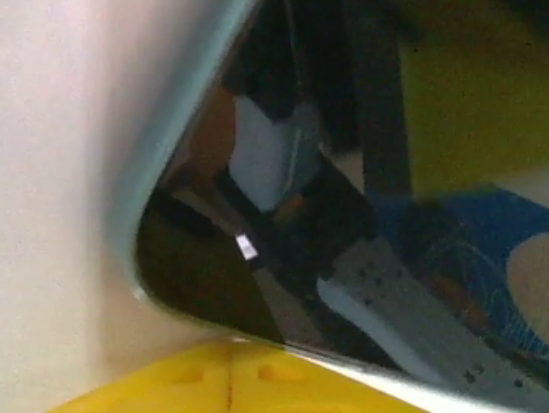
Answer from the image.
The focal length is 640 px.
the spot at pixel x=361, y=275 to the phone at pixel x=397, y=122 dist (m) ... 0.022
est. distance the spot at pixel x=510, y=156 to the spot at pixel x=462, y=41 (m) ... 0.022
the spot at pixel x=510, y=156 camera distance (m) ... 0.102
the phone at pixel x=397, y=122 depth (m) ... 0.087
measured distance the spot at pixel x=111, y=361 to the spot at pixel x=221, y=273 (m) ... 0.020
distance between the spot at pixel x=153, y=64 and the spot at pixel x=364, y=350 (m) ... 0.053
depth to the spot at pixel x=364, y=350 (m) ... 0.099
